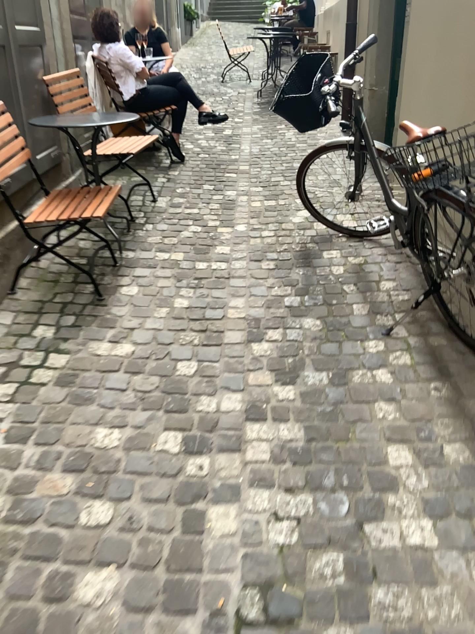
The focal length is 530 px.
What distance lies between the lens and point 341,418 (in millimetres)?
1988

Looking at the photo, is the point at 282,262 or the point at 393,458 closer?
the point at 393,458

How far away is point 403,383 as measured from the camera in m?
2.13

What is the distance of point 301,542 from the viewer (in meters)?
1.55

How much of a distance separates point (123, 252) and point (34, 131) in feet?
3.11

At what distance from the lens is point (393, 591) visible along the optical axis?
140 centimetres

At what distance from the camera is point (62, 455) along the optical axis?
182 centimetres

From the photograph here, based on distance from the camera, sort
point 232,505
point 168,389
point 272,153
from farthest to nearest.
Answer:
point 272,153, point 168,389, point 232,505

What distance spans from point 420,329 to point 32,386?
1.70 metres

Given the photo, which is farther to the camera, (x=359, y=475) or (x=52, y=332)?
(x=52, y=332)

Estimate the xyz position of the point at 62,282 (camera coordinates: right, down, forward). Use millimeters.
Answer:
(-935, -148, 2840)

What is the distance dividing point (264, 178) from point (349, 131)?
1698 millimetres

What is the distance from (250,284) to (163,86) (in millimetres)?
2552

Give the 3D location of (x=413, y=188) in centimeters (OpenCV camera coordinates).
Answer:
(72, -49, 215)

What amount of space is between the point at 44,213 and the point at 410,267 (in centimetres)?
194

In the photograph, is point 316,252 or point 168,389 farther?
point 316,252

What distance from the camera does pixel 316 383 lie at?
2.16m

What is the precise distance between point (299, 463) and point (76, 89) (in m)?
2.84

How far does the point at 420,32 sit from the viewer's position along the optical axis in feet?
10.2

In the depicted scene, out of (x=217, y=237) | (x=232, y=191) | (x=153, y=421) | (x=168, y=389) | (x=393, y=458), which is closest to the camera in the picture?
(x=393, y=458)

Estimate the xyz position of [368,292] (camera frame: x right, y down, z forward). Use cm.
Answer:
(68, -9, 273)

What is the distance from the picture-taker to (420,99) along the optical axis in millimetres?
3068

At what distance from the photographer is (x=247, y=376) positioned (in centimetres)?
222
